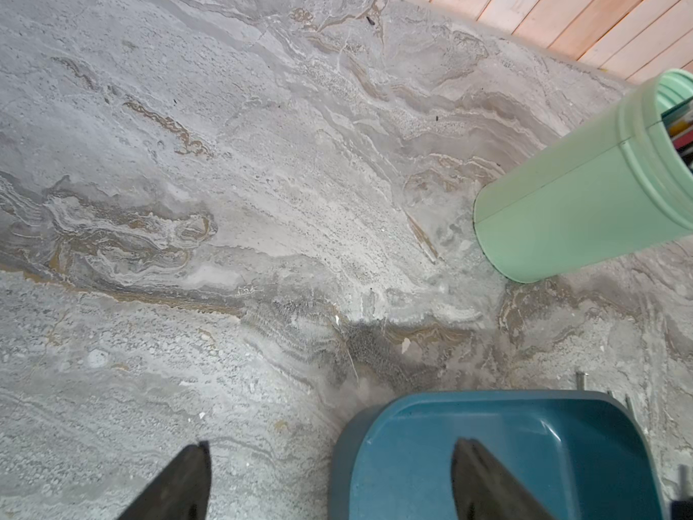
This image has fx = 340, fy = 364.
At what distance from the camera does the spot at pixel (74, 493) appear?
A. 6.8 cm B. 18.0 cm C. 11.1 cm D. 4.2 cm
Answer: B. 18.0 cm
What is the distance between the camera and the spot at pixel (506, 337)?
A. 31.9 cm B. 153.0 cm C. 14.6 cm D. 69.9 cm
Answer: A. 31.9 cm
How far back from the spot at pixel (416, 491) is the spot at pixel (523, 314) along the optical axis?
A. 4.1 cm B. 18.5 cm C. 8.7 cm
Answer: C. 8.7 cm
Give the depth of the spot at pixel (454, 167) relative to the camera.
A. 91.0 cm B. 35.0 cm C. 56.5 cm
Answer: B. 35.0 cm
I need to know: is the spot at pixel (424, 170) over 82 cm from the camera?
A. No B. Yes
Answer: A. No
